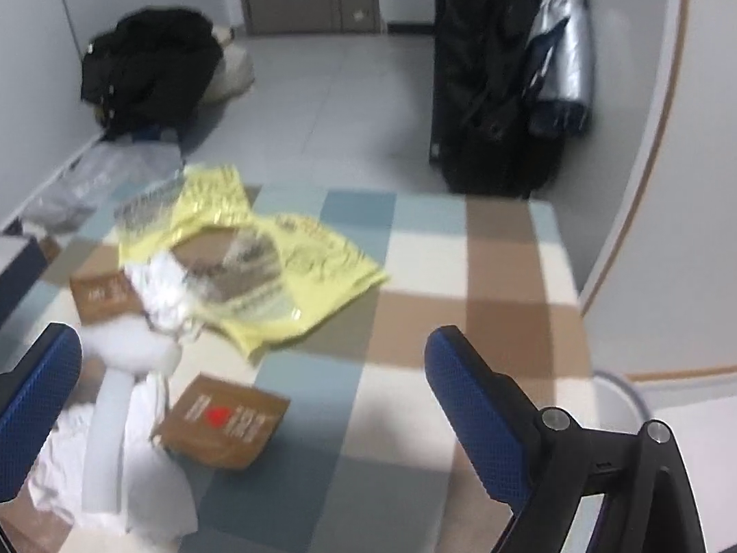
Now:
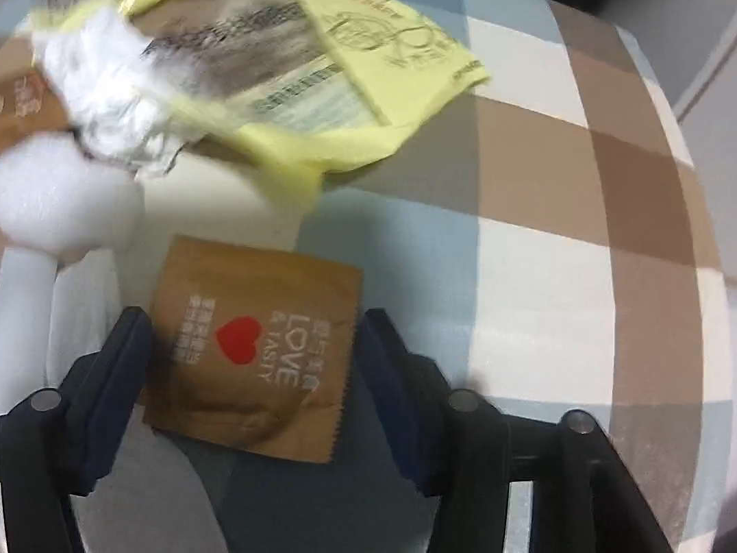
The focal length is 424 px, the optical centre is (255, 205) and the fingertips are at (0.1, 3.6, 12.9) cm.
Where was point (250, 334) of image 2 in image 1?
[224, 414]
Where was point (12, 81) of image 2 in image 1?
[108, 279]
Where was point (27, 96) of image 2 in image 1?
[118, 290]
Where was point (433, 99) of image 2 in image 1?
[336, 300]
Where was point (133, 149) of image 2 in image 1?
[177, 327]
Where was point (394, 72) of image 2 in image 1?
[314, 286]
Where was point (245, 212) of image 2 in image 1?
[232, 362]
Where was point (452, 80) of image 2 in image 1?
[352, 286]
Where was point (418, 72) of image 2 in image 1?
[329, 285]
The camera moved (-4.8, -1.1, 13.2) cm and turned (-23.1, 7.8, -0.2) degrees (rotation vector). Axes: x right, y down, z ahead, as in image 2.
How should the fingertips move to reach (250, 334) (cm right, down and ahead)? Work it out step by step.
In image 1: (224, 414)
Lens distortion: too large to triangulate
Estimated depth ≈ 10.9 cm
Right of the camera = (x - centre x) × depth / focal length = (250 - 255) × 10.9 / 424 = -0.1 cm
Down from the camera = (y - centre y) × depth / focal length = (334 - 205) × 10.9 / 424 = 3.3 cm
Offset = (right, down, depth) - fingertips = (-0.1, 3.3, 10.9) - (0.1, 3.6, 12.9) = (-0.2, -0.3, -2.0) cm
Would the fingertips close on that exact spot? yes
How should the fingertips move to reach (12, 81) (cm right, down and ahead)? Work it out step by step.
In image 1: (108, 279)
Lens distortion: too large to triangulate
Estimated depth ≈ 16.3 cm
Right of the camera ≈ -11.0 cm
Down from the camera ≈ -5.6 cm
Offset = (right, down, depth) - fingertips = (-11.0, -5.6, 16.3) - (0.1, 3.6, 12.9) = (-11.1, -9.2, 3.4) cm
Would the fingertips close on that exact spot? no
